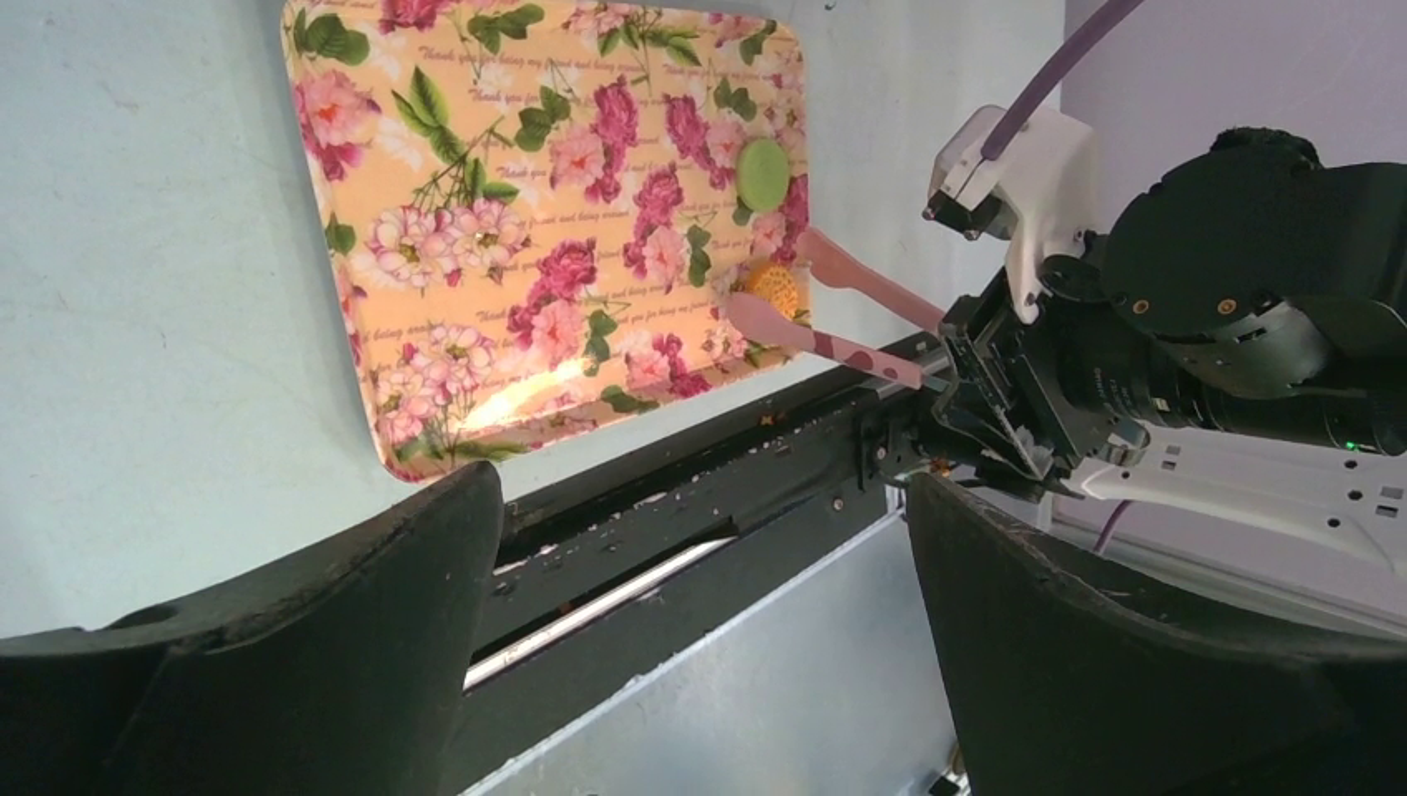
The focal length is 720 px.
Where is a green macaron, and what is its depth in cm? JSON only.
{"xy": [764, 165], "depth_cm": 44.7}
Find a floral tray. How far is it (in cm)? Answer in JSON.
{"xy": [530, 131], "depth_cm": 34.7}
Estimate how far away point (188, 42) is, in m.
0.258
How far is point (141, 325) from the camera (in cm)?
26.4
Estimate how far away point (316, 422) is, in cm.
31.0
